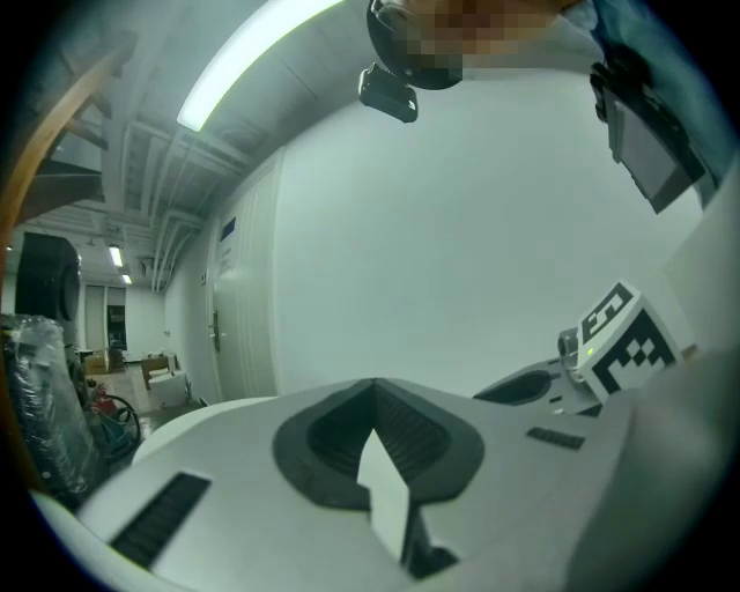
Looking from the camera, how much further away is point column 231, row 333 than point column 380, row 258?
319 millimeters
Estimate the camera's range to point column 466, row 393.
348 millimeters
Say which is nearer to the lens: point column 523, row 348 or point column 335, row 204.
Point column 523, row 348
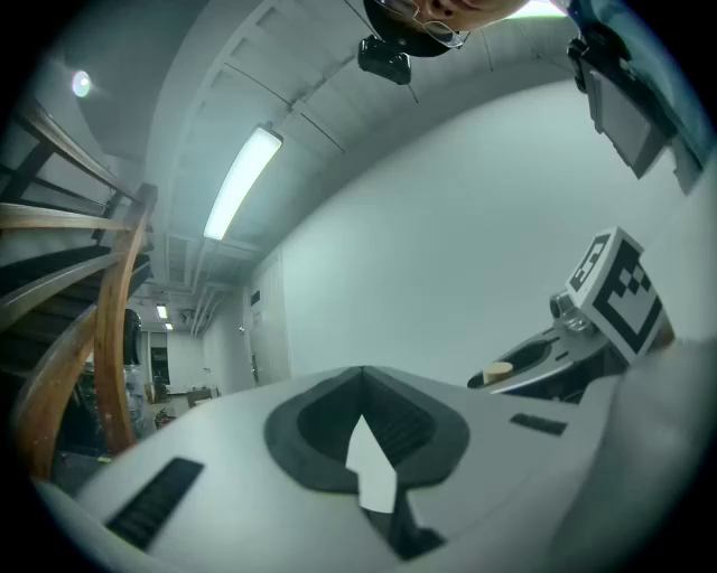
Looking from the camera, how much further away is point column 269, row 334 than point column 493, row 346?
559 millimeters
Estimate the camera's range to point column 369, row 161.
669 millimeters
